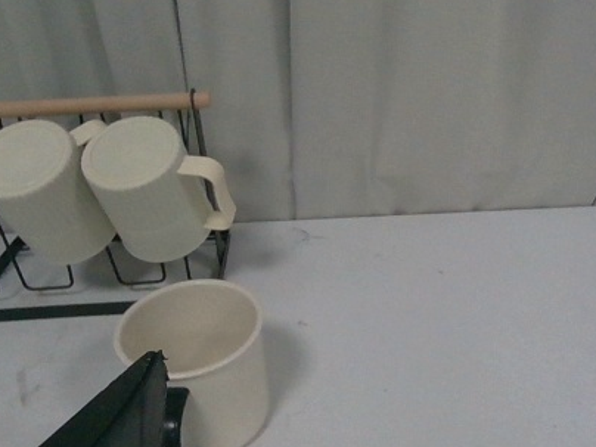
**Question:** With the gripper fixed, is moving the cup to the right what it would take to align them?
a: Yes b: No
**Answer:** a: Yes

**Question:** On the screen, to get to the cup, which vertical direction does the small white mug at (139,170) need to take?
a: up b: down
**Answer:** b: down

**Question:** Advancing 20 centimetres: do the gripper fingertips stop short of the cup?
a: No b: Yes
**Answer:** b: Yes

